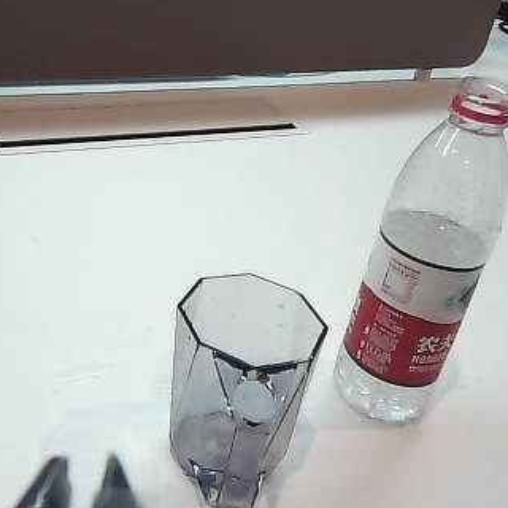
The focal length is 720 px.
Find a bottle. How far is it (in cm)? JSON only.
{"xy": [440, 226], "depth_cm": 41.4}
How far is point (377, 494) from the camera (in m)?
0.42
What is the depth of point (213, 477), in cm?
39.1
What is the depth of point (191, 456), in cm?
40.4
